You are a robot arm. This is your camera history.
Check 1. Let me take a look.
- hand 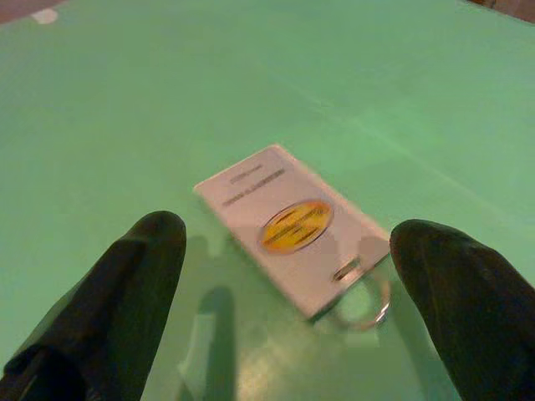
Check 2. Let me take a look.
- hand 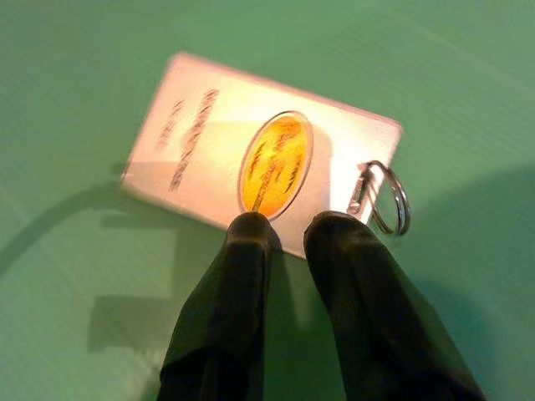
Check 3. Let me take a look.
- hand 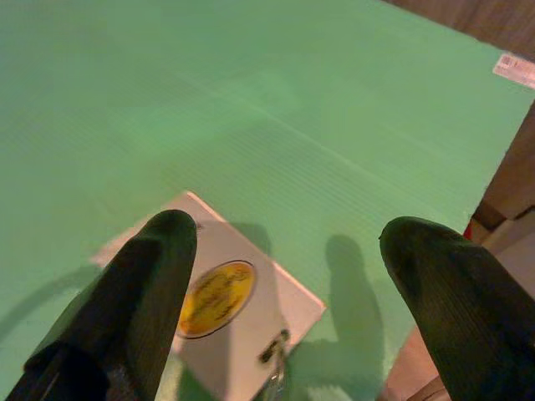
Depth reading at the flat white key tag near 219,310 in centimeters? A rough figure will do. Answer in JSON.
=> {"estimate_cm": 13}
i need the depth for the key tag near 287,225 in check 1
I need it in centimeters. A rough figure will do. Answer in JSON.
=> {"estimate_cm": 14}
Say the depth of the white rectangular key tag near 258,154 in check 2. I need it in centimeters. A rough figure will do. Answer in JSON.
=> {"estimate_cm": 11}
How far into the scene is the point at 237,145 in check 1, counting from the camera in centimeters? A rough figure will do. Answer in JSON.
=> {"estimate_cm": 18}
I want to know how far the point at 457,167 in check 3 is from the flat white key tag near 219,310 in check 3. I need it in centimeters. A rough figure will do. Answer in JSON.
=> {"estimate_cm": 14}
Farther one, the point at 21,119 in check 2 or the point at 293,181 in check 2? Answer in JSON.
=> {"estimate": "point at 21,119 in check 2"}
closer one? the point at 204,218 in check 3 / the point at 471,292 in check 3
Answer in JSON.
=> {"estimate": "point at 471,292 in check 3"}
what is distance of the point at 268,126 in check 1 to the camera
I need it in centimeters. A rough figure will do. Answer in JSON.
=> {"estimate_cm": 18}
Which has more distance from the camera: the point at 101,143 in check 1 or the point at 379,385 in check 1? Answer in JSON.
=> {"estimate": "point at 101,143 in check 1"}
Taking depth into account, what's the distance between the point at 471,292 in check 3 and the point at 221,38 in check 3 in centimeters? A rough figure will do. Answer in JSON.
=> {"estimate_cm": 21}
